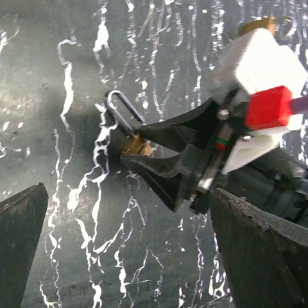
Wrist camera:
Sideways adjustment for the padlock seen at (136, 146) in inches?
Answer:
0.3 in to the right
How far is the padlock seen at (136, 146) from where the picture was taken in inches?
Answer:
11.7 in
How big is the gap between the gripper tips and the shackle seen at (124, 109) in inches?
Answer:
6.4 in
